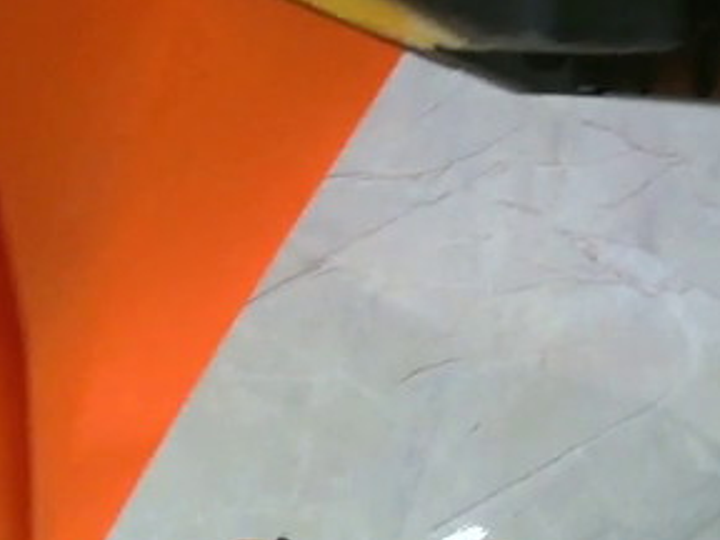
Prompt: Roughly how much farther back than pixel (x=206, y=158) is pixel (x=651, y=203)?
[a] 63 millimetres [b] 194 millimetres [c] 110 millimetres
Response: c

Prompt: Which of pixel (x=348, y=236) and pixel (x=93, y=366) is the camera farther from?
[a] pixel (x=348, y=236) [b] pixel (x=93, y=366)
Response: a

Prompt: What's the depth to pixel (x=258, y=186)?
[a] 154 millimetres [b] 75 millimetres [c] 107 millimetres
Response: a

